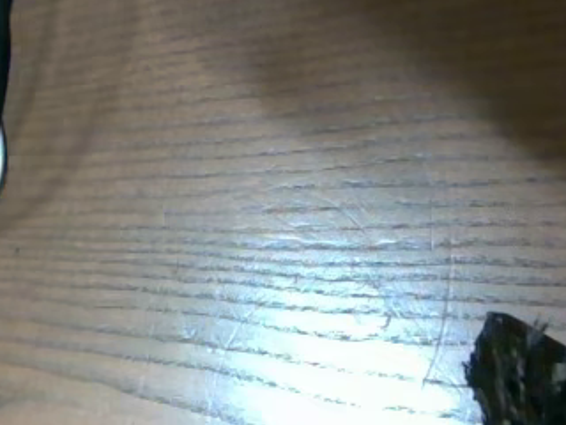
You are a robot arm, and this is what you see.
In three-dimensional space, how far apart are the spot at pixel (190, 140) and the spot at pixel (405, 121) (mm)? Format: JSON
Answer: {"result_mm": 60}
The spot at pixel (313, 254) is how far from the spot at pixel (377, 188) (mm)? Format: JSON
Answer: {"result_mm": 26}
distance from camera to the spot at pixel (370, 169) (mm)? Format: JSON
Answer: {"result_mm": 155}
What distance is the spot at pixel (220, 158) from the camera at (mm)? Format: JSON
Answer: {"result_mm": 165}
